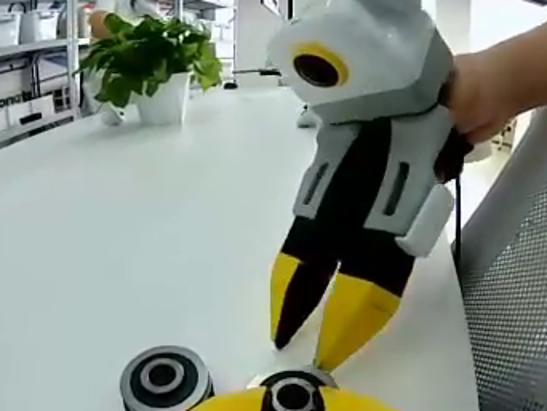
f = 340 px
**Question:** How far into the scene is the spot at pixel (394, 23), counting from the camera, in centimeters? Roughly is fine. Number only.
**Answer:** 13

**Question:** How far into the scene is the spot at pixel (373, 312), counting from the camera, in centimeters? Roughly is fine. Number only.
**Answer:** 13

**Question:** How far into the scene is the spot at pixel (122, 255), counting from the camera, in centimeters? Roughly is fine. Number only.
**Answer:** 25

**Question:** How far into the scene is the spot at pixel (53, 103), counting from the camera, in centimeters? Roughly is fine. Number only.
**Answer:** 226

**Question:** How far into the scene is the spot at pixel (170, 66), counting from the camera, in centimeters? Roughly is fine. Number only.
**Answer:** 73

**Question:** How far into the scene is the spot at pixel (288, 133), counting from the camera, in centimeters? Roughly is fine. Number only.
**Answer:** 65

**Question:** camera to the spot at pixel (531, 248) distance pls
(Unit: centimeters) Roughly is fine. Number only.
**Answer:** 19

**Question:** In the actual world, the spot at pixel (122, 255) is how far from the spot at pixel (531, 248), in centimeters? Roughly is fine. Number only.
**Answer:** 31

